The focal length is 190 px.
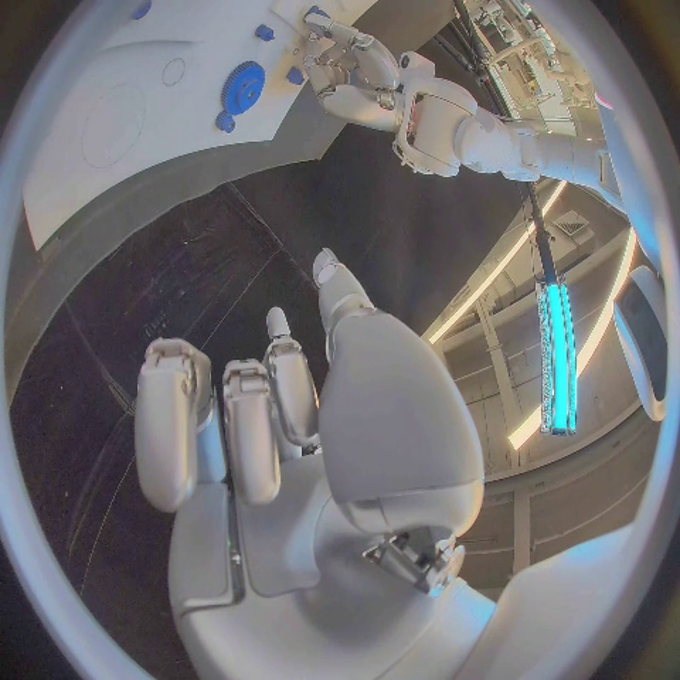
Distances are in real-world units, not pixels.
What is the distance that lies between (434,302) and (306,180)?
2.970 feet

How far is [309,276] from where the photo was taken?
917mm

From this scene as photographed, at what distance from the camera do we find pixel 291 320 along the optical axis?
794 mm

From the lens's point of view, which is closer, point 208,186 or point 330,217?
point 208,186

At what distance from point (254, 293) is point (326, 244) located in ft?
1.316

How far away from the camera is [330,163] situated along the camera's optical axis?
2.363 feet

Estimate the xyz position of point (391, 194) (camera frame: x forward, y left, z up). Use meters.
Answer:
(0.802, -0.284, 0.562)

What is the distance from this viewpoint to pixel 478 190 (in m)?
0.785

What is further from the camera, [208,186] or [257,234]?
[257,234]

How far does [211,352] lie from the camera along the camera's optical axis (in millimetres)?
558

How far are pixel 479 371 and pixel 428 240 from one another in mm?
2353

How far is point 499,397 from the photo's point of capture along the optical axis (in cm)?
208.5

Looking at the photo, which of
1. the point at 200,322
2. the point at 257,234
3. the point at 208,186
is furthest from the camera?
the point at 257,234

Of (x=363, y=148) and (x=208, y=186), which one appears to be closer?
(x=208, y=186)

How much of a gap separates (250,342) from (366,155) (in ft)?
2.669

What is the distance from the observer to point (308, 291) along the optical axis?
89.5 cm

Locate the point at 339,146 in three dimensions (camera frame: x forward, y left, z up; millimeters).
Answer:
(683, -28, 683)

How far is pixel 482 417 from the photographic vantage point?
86.18 inches

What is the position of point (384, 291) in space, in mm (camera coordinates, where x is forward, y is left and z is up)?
(1035, -288, 218)

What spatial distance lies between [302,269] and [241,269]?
0.308m

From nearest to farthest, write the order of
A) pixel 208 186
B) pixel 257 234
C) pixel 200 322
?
1. pixel 208 186
2. pixel 200 322
3. pixel 257 234

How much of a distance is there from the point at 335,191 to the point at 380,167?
0.235 meters

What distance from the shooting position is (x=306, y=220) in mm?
833
